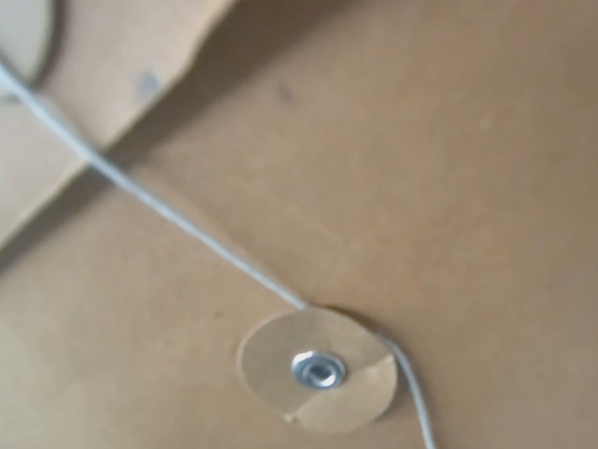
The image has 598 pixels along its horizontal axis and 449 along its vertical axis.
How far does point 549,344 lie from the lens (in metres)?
0.062

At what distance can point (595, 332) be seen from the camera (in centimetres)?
5.9

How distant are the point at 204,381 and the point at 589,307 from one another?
65 mm

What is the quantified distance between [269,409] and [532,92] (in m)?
0.063

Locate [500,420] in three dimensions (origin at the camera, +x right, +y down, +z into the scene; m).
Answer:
(0.036, 0.033, 0.070)

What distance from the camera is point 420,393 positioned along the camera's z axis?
71mm

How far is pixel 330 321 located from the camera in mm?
66

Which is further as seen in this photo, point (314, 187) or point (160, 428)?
point (160, 428)

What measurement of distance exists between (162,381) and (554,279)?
69 millimetres

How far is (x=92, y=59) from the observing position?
5.1 centimetres

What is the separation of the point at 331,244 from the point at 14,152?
42 mm

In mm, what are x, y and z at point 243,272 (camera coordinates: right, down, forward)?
(-8, 7, 66)

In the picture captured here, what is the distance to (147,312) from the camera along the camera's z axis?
0.237 ft

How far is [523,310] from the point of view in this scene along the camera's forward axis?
61 mm

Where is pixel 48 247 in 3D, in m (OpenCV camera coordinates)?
(-0.038, 0.004, 0.068)

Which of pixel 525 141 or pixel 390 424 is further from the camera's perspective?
pixel 390 424

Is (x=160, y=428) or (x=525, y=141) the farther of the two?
(x=160, y=428)

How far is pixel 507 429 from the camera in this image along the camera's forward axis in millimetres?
71

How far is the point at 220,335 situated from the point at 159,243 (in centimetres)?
1.8

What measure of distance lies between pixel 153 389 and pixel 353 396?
39 mm

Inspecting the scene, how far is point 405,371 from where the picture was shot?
0.228 feet
